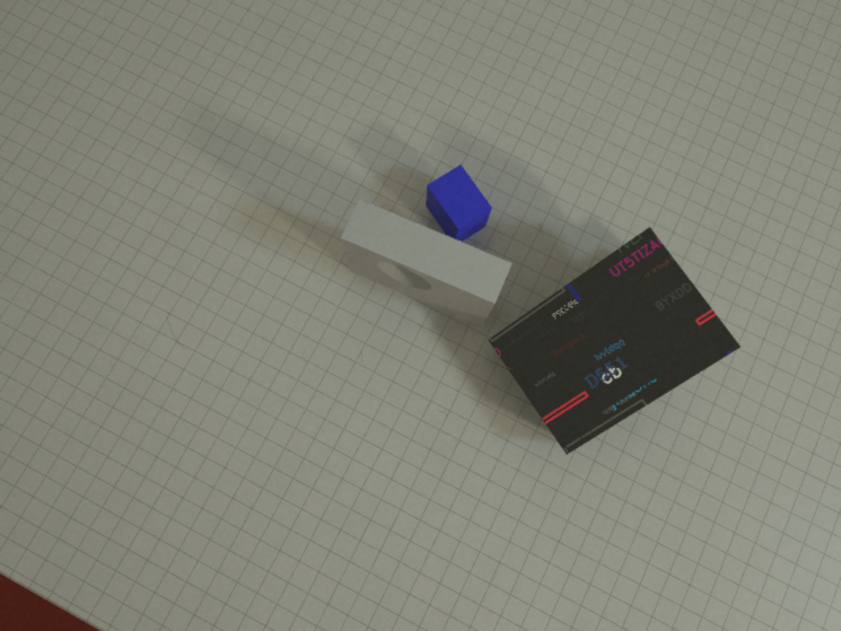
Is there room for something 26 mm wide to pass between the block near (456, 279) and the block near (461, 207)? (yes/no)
no
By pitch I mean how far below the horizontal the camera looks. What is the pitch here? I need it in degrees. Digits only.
78
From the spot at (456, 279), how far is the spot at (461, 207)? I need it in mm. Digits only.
60
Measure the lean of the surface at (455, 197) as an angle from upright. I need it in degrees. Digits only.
90
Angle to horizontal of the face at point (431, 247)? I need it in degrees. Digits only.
0
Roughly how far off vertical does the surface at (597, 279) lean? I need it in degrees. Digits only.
67
